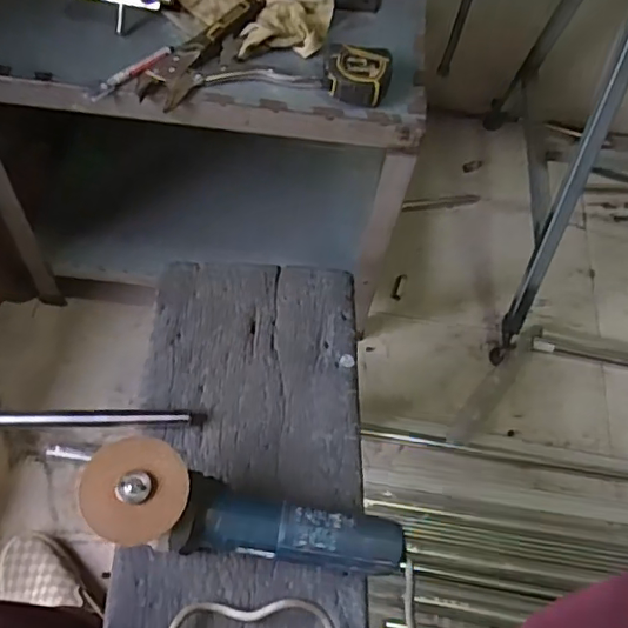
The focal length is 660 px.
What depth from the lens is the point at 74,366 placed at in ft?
3.818

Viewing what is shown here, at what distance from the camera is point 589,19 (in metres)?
1.165

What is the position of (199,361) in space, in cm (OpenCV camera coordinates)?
(-13.5, 5.6, 76.7)

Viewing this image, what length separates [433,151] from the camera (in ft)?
4.716

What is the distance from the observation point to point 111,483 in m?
0.587

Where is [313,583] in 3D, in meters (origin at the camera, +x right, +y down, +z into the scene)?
(-0.001, 0.266, 0.653)

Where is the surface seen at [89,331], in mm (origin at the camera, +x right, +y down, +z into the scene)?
(-417, 32, 1204)

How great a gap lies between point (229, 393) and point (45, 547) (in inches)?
18.62

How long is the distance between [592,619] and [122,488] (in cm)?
39.7

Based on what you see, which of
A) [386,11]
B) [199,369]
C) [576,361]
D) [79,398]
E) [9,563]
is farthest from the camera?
[576,361]

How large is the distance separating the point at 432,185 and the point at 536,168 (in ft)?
1.005

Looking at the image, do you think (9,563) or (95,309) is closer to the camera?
(9,563)

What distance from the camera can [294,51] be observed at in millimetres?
820

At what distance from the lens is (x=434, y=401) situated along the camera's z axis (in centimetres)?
120.8

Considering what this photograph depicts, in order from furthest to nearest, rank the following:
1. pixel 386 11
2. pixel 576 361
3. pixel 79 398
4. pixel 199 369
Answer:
1. pixel 576 361
2. pixel 79 398
3. pixel 386 11
4. pixel 199 369

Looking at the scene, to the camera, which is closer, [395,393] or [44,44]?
[44,44]

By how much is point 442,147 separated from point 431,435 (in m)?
0.648

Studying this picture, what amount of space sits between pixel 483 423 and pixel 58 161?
0.939 meters

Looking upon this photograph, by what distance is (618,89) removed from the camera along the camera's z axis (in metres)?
0.900

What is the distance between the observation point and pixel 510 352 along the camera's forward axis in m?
1.240

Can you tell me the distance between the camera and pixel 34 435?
1.085 metres

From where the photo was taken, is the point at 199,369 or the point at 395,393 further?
the point at 395,393

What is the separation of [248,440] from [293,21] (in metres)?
0.523
